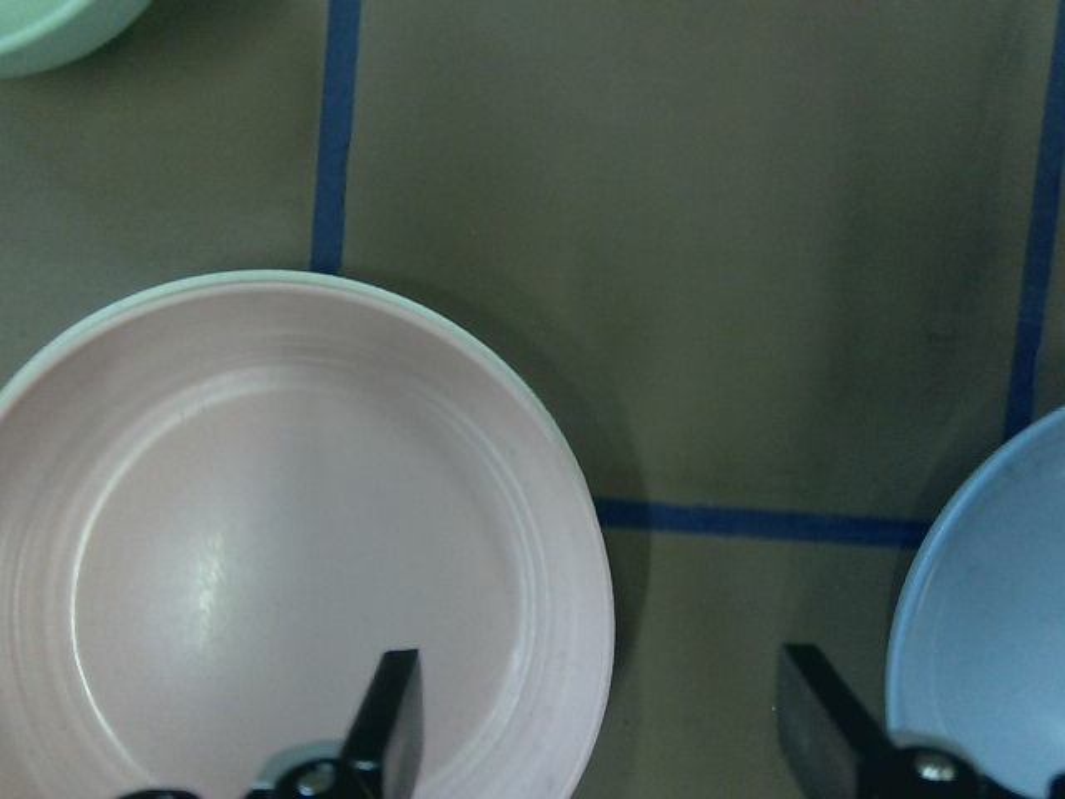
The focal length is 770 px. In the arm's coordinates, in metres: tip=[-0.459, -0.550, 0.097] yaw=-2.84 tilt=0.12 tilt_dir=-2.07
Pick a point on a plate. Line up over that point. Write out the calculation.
Plate: at (275, 478)
Going straight down, the gripper lands at: (554, 570)
Offset right in the picture ≈ -0.090 m
Offset up in the picture ≈ 0.031 m
Picture right, in the arm's axes = (cos(yaw), sin(yaw)) = (cos(-2.84), sin(-2.84)) = (-0.955, -0.297)
Picture up, in the arm's axes = (-sin(yaw), cos(yaw)) = (0.297, -0.955)
Move = offset right × picture right + offset up × picture up = -0.090 × (-0.955, -0.297) + 0.031 × (0.297, -0.955) = (0.095, -0.003) m
Target = tip + move = (-0.459, -0.550) + (0.095, -0.003) = (-0.364, -0.553) m
Length of the move = √(0.095² + (-0.003)²) = 0.095 m
Already lined up (within 0.02 m)? 0.095 ≥ 0.02, so no
